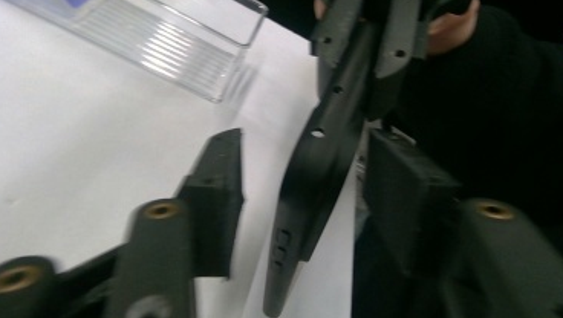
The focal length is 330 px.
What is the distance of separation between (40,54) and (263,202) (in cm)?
23.0

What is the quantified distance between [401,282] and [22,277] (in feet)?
0.98

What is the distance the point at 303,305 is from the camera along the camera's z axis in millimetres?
250

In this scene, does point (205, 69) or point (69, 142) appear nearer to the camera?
point (69, 142)

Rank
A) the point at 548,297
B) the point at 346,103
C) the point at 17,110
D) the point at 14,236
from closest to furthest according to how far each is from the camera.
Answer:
the point at 548,297, the point at 346,103, the point at 14,236, the point at 17,110

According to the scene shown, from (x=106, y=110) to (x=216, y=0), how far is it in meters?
0.27

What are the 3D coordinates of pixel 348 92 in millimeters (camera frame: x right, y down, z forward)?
(19, -19, 94)

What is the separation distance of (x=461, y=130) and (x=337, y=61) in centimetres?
22.0

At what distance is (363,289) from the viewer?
0.970ft

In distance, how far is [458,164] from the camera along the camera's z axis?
0.999ft

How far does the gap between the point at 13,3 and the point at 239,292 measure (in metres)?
0.33

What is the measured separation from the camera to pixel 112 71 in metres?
0.30

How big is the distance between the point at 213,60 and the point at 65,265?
0.843 ft

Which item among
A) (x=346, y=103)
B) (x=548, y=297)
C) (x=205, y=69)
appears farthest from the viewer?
(x=205, y=69)

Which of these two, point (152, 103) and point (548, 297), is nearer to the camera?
point (548, 297)

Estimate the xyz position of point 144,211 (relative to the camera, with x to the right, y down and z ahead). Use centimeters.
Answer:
(-2.9, 1.1, 7.0)

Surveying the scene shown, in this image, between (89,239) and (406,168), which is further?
(89,239)

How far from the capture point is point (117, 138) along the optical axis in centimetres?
26.1

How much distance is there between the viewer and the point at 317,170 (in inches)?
3.39

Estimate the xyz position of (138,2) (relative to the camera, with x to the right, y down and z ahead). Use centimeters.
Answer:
(-16.6, -18.2, 37.5)

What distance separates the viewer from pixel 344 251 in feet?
0.98

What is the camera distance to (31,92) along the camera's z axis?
0.820 ft

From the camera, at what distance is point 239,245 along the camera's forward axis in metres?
0.26
